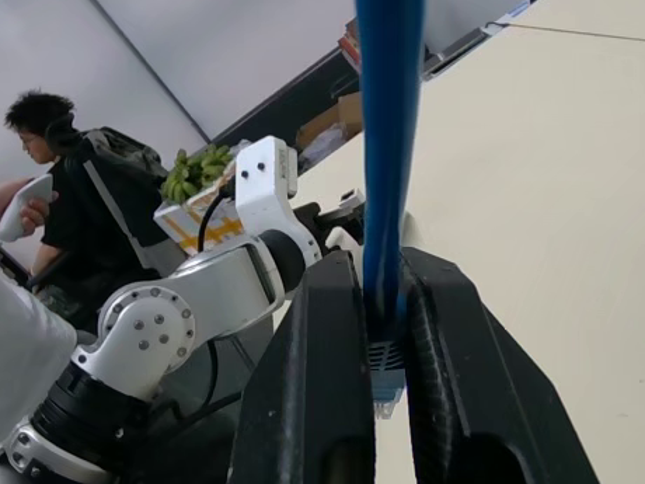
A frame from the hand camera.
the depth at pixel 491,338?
6.9 cm
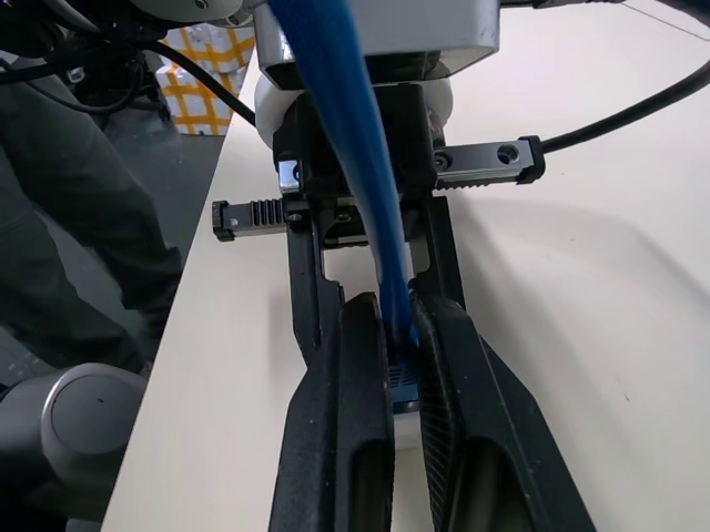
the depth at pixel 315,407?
6.4 cm
